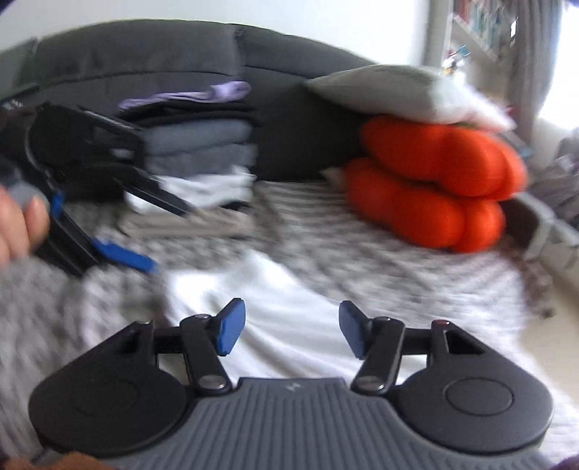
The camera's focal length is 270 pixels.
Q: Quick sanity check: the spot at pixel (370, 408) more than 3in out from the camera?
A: no
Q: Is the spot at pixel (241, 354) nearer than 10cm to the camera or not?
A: no
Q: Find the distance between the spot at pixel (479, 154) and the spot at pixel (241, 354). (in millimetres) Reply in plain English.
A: The Euclidean distance from the spot at pixel (479, 154) to the spot at pixel (241, 354) measures 431mm.
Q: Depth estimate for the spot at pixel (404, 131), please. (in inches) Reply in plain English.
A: In camera coordinates, the spot at pixel (404, 131) has a depth of 16.1in.
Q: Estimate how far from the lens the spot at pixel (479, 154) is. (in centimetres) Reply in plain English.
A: The spot at pixel (479, 154) has a depth from the camera of 33.6cm.
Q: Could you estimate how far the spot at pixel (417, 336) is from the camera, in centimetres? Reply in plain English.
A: Seen from the camera, the spot at pixel (417, 336) lies at a depth of 8.0cm.
